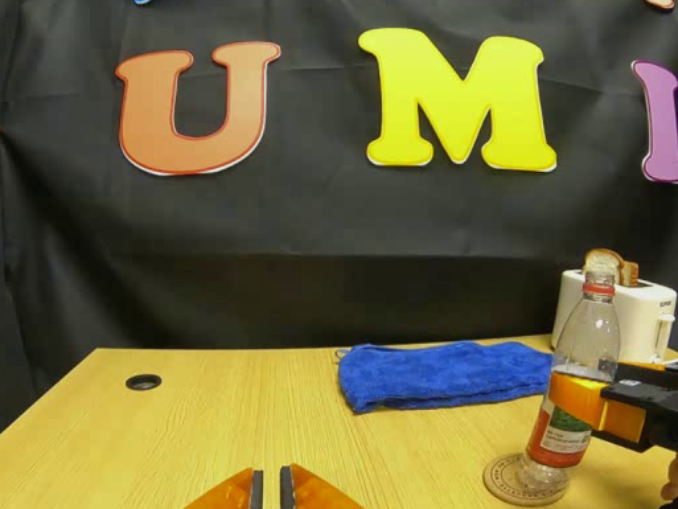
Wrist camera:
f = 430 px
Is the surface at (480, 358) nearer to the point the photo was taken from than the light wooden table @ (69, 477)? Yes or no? No
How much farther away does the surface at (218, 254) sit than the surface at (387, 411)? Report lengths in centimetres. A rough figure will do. Approx. 18 cm
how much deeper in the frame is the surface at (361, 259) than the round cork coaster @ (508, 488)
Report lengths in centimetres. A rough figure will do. Approx. 36 cm
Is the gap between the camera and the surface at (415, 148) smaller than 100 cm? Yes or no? Yes
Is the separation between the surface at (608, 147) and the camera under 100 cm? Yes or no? Yes
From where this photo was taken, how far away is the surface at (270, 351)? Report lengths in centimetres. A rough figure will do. Approx. 67 cm
